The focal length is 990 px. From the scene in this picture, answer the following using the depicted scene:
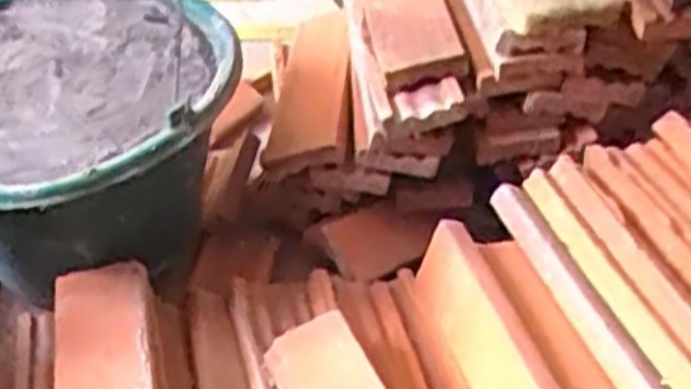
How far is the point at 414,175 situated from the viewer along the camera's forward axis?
74.8cm

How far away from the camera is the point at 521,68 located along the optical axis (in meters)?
0.730

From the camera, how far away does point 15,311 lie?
73.8 cm

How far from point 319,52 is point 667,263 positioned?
322 mm

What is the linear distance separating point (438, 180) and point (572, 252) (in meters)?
0.140

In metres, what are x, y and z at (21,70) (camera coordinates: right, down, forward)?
(-0.238, -0.092, 0.723)

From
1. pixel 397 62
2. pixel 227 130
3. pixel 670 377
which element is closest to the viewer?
pixel 670 377

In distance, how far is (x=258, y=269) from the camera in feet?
2.529

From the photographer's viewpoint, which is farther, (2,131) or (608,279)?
(2,131)

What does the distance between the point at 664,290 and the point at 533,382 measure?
0.314 ft

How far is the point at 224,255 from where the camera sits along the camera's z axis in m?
0.785

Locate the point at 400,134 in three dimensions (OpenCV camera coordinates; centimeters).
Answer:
(3.8, -4.2, 69.3)

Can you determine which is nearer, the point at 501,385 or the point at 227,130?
the point at 501,385

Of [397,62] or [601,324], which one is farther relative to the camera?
[397,62]

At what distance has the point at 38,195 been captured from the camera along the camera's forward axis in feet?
1.985

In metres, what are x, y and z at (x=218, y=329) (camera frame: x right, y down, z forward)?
(-0.092, 0.097, 0.708)

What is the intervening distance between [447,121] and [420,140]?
2.6 cm

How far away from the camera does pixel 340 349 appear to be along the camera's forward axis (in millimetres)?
645

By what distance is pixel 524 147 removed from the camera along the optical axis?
763 mm

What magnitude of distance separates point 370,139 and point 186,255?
17.8 centimetres

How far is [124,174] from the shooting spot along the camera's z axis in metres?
0.621

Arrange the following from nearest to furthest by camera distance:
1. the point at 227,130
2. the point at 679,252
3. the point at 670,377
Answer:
1. the point at 670,377
2. the point at 679,252
3. the point at 227,130

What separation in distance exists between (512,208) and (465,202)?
6.4cm
